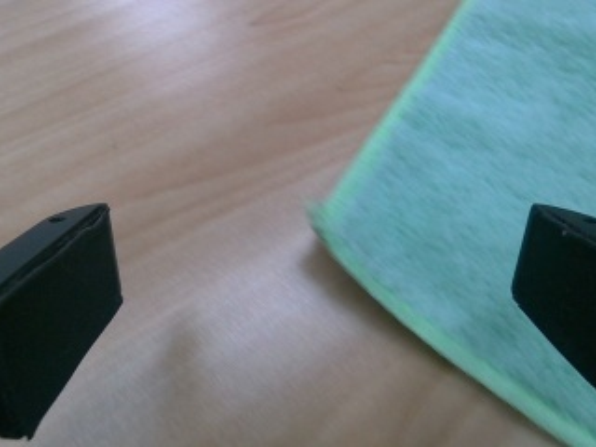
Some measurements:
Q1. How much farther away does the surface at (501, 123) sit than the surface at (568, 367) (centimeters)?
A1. 4.1

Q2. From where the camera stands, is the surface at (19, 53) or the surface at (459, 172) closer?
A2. surface at (459, 172)

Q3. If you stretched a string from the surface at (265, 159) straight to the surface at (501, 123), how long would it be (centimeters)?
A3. 9.6

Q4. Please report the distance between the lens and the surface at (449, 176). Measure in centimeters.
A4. 15.1

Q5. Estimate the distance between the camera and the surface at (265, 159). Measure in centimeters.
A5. 15.3

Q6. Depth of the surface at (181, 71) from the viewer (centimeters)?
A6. 17.2

